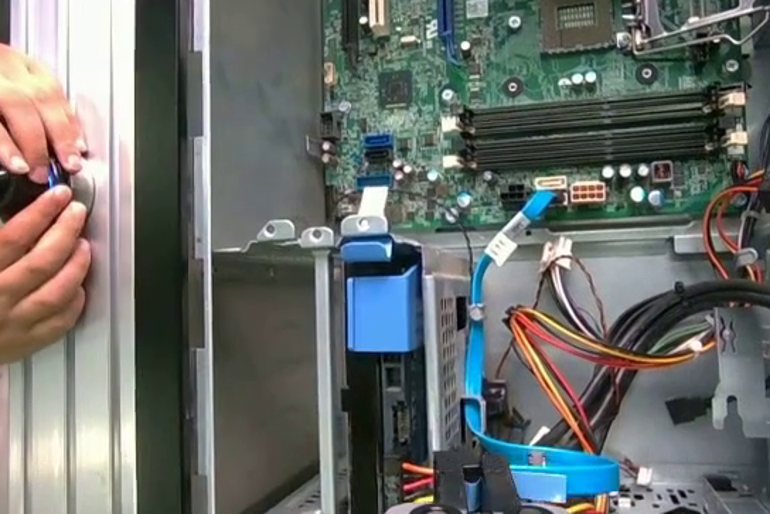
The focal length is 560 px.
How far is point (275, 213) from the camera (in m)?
0.295
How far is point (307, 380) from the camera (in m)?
0.323
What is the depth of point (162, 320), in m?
0.195
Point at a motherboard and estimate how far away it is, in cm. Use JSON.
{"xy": [498, 70], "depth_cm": 32.9}
